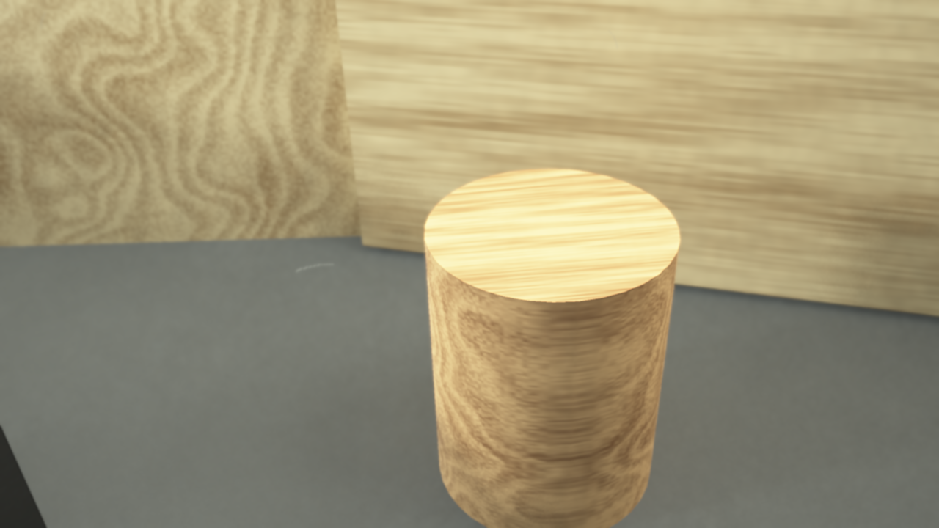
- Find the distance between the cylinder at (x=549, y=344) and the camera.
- 16.9 centimeters.
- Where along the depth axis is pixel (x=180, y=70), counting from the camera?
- 28.2 centimeters.
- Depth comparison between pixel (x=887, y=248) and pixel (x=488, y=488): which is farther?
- Pixel (x=887, y=248).
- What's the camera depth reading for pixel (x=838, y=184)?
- 25.0 centimeters.
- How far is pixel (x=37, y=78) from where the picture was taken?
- 28.3 centimeters.
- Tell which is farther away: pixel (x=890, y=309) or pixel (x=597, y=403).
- Pixel (x=890, y=309).
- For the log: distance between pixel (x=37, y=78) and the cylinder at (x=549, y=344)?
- 21.0 centimeters.
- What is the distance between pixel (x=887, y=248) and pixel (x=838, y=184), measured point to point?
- 2.6 centimeters.
